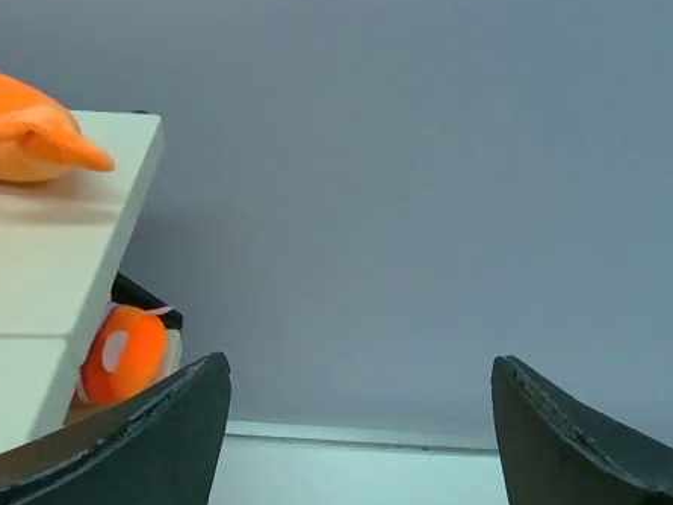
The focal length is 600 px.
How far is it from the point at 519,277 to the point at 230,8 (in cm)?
37.5

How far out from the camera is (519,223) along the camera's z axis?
0.58 m

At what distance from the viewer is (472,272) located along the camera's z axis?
2.024ft

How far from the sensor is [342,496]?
2.236ft

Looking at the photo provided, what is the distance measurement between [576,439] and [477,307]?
0.57 meters

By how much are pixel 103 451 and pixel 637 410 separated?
0.81 meters

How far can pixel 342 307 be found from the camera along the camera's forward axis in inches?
25.63

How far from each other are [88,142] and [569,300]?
513 mm

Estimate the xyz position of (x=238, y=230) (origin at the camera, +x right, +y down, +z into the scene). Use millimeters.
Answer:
(-95, -20, 593)

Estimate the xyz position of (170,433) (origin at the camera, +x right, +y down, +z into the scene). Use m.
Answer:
(-0.030, 0.033, 0.109)

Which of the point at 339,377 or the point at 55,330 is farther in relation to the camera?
the point at 339,377

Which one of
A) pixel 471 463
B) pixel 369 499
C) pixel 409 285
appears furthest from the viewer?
pixel 471 463

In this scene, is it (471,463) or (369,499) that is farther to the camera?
(471,463)

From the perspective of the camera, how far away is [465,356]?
0.69 meters

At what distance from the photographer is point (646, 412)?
0.75 meters

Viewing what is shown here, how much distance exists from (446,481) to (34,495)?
2.330ft

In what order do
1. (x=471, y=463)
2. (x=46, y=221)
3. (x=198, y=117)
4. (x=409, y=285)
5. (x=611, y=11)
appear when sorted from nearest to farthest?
(x=46, y=221) → (x=611, y=11) → (x=198, y=117) → (x=409, y=285) → (x=471, y=463)

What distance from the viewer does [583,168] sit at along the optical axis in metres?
0.54

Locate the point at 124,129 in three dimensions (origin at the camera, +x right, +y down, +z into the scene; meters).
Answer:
(-0.141, -0.082, 0.417)

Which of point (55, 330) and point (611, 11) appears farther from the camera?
point (611, 11)

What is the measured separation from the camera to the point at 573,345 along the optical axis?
67.7 centimetres

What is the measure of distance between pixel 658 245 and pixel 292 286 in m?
0.38

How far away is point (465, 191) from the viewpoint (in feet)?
1.83
